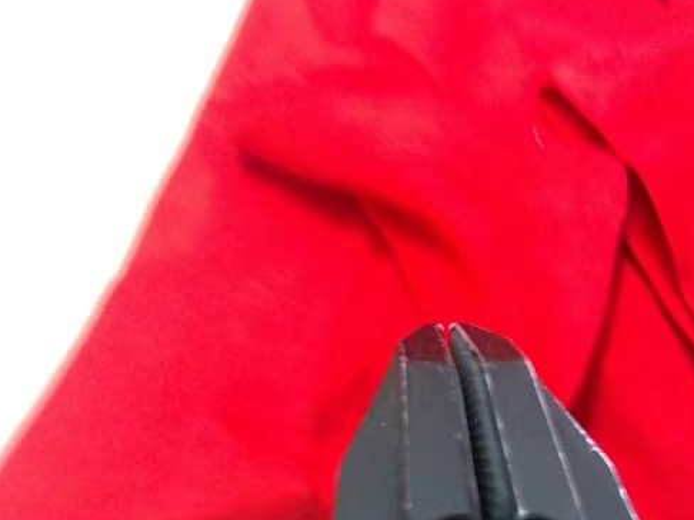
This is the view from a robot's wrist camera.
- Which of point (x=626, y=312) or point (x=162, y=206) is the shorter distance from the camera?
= point (x=626, y=312)
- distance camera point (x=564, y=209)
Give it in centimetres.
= 11.6
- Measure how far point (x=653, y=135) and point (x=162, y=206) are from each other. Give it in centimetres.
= 11.9
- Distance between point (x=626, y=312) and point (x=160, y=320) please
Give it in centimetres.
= 9.6
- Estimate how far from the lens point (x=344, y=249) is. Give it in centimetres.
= 12.7
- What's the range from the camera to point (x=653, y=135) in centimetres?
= 12.9
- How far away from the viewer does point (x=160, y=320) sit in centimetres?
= 12.1
